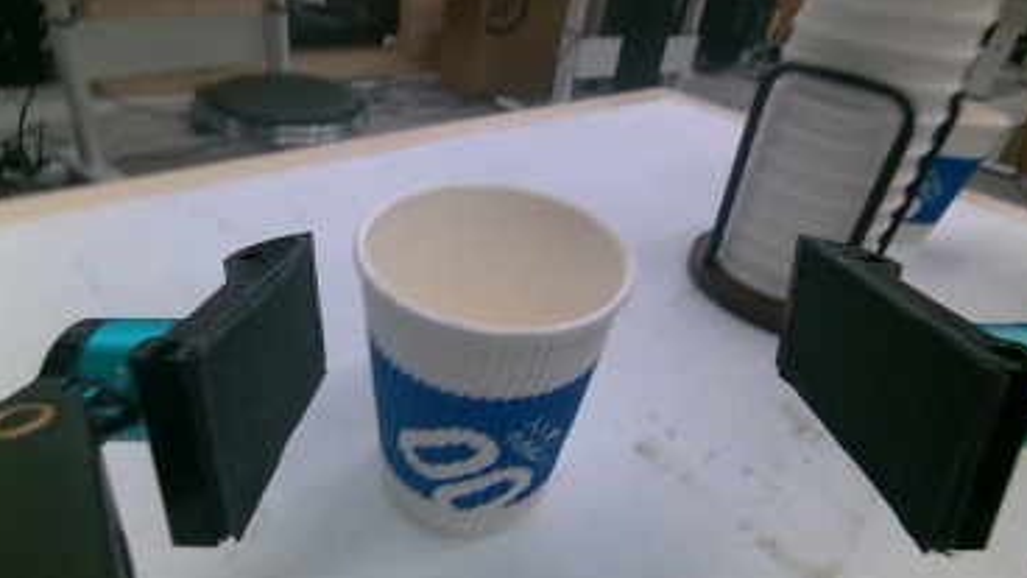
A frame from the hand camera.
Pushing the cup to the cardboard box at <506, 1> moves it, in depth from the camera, farther
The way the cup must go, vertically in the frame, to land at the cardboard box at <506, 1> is up.
